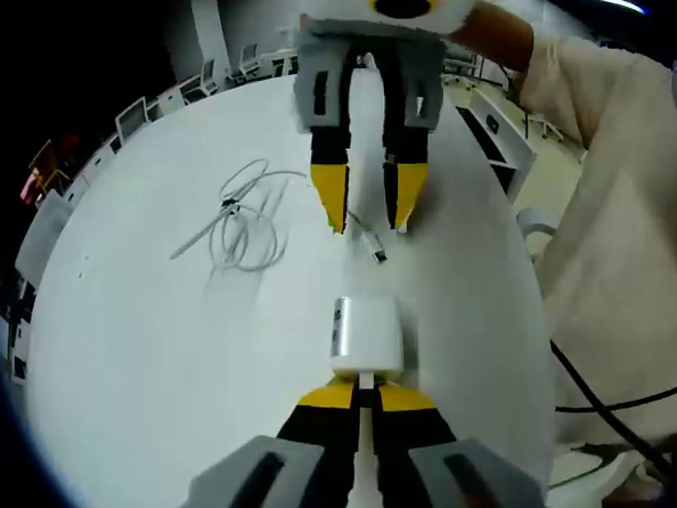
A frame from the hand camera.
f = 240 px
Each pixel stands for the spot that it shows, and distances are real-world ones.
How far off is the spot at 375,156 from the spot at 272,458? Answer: 26.5 cm
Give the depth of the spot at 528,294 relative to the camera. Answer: 13.7 cm
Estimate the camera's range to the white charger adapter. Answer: 10.4 cm
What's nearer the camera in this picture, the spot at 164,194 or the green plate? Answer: green plate not found
